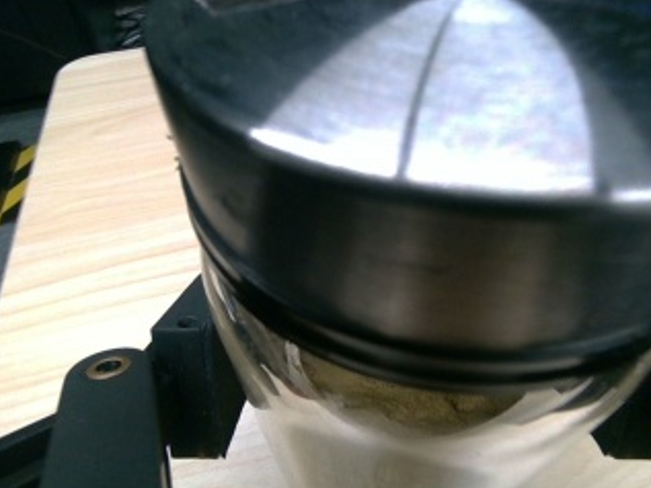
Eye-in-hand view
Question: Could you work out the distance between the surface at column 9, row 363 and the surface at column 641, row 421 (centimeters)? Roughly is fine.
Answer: 26 cm

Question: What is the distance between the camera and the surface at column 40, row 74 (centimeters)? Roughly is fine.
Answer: 143 cm

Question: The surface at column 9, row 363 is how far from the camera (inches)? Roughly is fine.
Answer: 9 in

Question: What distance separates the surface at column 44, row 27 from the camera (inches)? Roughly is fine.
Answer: 53 in

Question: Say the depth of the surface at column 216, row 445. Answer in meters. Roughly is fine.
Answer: 0.08 m

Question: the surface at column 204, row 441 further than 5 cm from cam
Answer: yes

